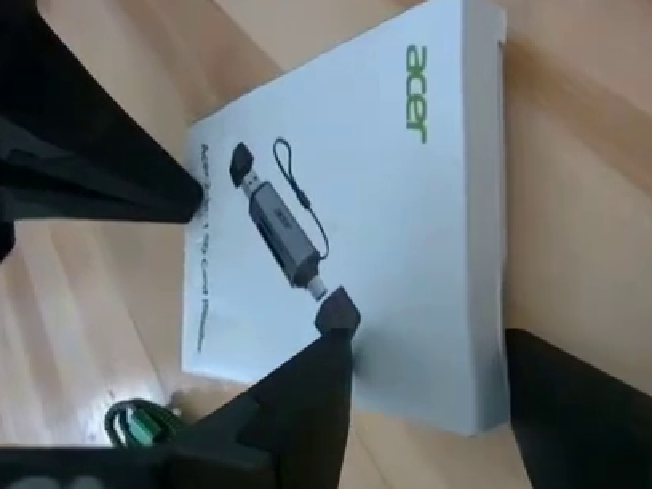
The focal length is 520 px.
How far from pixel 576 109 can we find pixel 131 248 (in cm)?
19.8

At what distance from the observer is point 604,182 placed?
90mm

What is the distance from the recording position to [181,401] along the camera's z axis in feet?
0.656

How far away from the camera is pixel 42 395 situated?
0.320 metres

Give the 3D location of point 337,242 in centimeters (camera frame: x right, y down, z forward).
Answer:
(0.3, 0.0, 12.4)

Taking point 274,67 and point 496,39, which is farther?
point 274,67

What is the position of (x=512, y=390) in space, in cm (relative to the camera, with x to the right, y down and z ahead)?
(3.5, 2.8, 9.4)

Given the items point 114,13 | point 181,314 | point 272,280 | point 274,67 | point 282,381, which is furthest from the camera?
point 114,13

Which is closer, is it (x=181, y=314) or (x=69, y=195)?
(x=69, y=195)

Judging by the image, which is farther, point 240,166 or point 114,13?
point 114,13

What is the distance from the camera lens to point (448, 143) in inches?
4.03

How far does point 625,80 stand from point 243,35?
0.426 ft

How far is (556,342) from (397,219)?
41mm

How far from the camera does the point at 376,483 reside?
0.127 metres

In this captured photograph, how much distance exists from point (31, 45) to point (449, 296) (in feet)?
0.475

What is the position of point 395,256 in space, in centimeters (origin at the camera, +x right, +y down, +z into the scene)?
(1.5, 0.3, 10.9)

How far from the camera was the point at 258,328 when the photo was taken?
0.150 m

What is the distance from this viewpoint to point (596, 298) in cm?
9.0

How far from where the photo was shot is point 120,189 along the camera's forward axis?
0.175m

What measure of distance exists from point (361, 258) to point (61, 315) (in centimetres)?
24.2

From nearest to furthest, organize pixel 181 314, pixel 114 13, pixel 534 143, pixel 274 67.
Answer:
1. pixel 534 143
2. pixel 274 67
3. pixel 181 314
4. pixel 114 13

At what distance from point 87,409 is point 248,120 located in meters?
0.187

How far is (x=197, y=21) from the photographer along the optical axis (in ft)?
0.675
